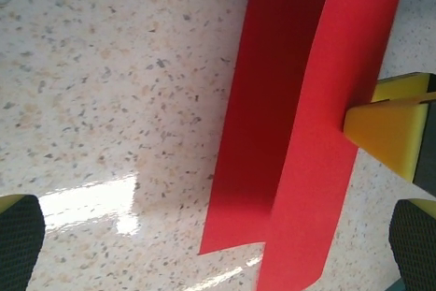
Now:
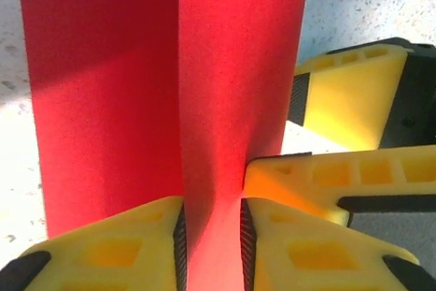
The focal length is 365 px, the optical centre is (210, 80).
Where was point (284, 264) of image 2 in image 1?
on the gripper
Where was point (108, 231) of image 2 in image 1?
on the gripper
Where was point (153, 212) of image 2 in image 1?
on the gripper
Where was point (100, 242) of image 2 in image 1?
on the gripper
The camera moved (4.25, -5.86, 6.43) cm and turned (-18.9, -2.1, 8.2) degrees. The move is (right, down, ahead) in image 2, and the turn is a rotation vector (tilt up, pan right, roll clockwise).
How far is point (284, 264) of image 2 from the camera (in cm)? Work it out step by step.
Match in image 1: it moves with the camera, so can't triangulate
Depth by eye ≈ 6.0 cm
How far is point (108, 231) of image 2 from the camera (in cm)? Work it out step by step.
Match in image 1: it moves with the camera, so can't triangulate
Depth by eye ≈ 7.0 cm
